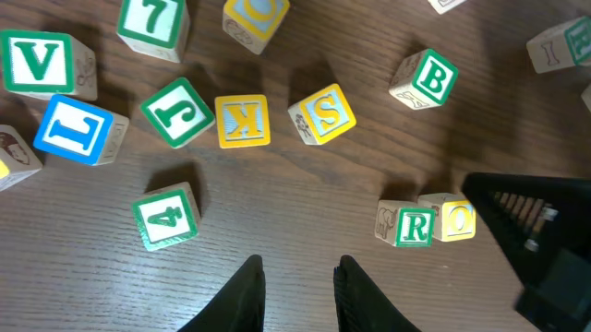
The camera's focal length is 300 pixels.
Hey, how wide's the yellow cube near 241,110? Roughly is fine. around 3 centimeters
